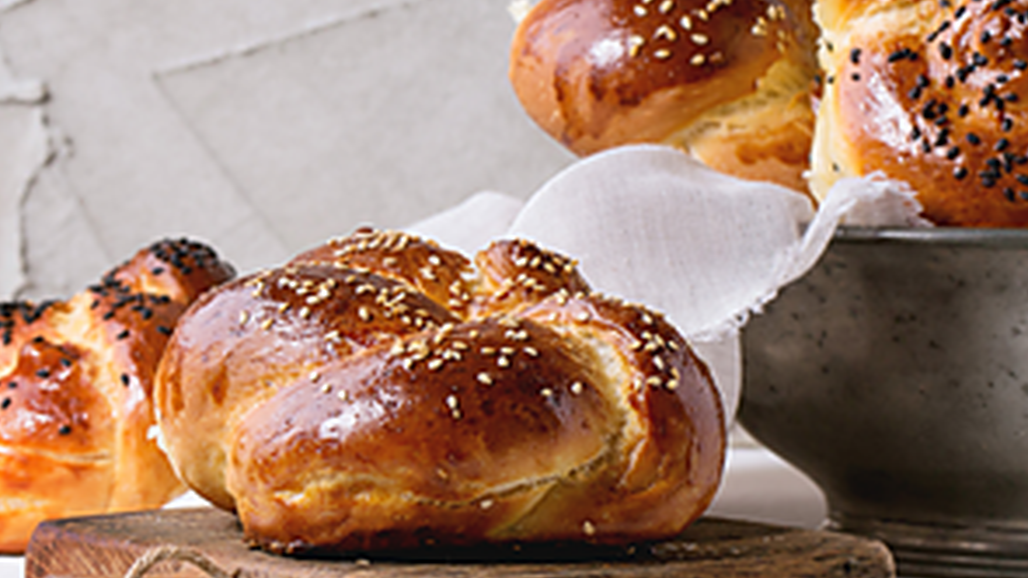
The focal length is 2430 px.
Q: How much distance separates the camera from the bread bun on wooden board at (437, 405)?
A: About 48.0 cm.
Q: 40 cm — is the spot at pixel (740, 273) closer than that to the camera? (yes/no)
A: No.
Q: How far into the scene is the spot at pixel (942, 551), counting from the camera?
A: 60.0 cm, roughly.
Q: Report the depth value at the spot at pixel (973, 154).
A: Around 57.7 cm.
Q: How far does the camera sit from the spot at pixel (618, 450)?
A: Maybe 49.8 cm.
